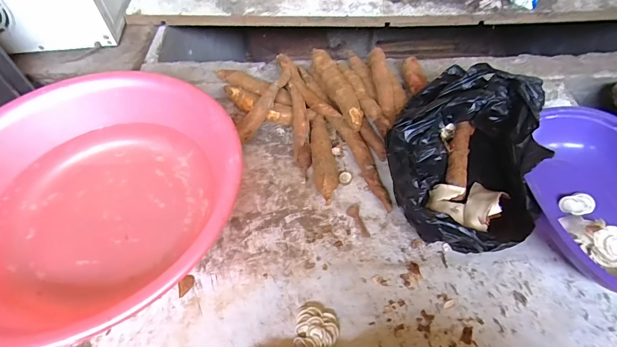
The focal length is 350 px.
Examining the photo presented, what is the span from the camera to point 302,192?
22.70 inches

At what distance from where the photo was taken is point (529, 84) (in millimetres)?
530

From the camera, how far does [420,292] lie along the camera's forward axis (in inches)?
18.64

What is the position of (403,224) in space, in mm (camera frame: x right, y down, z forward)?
(143, 78, 538)

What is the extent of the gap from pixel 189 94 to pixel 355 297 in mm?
386

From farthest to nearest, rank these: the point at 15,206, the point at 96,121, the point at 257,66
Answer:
the point at 257,66
the point at 96,121
the point at 15,206

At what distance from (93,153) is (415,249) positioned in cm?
54.7

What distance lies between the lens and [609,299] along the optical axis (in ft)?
1.510

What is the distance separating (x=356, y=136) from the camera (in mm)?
599

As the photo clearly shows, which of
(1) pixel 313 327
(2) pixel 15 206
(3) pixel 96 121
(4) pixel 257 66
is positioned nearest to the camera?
(1) pixel 313 327

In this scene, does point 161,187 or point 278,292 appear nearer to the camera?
point 278,292

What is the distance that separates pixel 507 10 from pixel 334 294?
72.7 centimetres

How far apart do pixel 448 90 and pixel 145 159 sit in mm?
508

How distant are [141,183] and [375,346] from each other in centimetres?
42.5

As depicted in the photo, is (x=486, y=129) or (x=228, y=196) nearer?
(x=228, y=196)

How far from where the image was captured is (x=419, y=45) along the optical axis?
5.242 ft

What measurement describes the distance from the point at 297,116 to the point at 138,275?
13.59 inches

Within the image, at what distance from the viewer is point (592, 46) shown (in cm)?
107.0

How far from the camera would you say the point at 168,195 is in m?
0.558

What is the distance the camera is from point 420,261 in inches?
19.73

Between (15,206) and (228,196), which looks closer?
(228,196)

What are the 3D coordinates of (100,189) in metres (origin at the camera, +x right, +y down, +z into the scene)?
(-0.330, 0.025, 0.563)

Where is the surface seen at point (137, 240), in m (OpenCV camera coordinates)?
(-0.248, 0.097, 0.515)
